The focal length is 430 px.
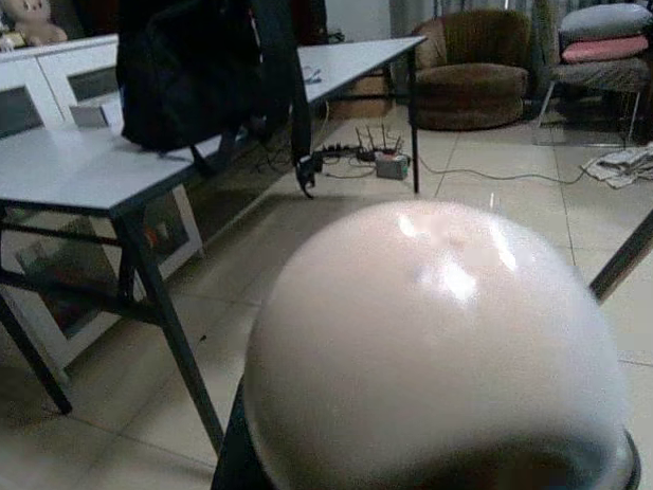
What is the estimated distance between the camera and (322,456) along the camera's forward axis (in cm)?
6.5

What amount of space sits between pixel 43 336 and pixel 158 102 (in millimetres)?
764

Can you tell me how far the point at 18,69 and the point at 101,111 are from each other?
280mm

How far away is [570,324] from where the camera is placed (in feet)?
0.222

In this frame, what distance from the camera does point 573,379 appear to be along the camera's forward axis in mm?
64

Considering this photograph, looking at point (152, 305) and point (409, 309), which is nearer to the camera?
point (409, 309)

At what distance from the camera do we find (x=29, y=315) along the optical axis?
3.401ft

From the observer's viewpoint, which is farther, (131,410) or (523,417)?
(131,410)

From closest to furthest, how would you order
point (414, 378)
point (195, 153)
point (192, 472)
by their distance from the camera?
point (414, 378) < point (195, 153) < point (192, 472)

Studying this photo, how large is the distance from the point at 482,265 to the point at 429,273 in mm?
10

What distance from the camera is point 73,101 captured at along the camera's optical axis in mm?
1116

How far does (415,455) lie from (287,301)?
0.103 feet

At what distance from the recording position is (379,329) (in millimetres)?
63

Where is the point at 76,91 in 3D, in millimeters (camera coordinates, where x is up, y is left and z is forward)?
(402, 655, 1129)

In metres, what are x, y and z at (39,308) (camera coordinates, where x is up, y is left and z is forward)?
(-0.158, 0.711, 1.063)

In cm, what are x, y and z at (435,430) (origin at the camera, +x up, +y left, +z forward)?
(-2.6, -1.5, 6.0)

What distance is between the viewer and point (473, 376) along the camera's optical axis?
6.0cm

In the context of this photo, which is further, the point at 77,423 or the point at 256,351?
the point at 77,423

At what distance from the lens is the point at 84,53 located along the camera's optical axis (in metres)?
1.137

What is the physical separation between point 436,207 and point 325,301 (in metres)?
0.033

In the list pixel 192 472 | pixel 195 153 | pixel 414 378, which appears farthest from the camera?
pixel 192 472

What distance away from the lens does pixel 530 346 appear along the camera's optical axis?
6.2 cm

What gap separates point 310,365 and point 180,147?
0.674 metres
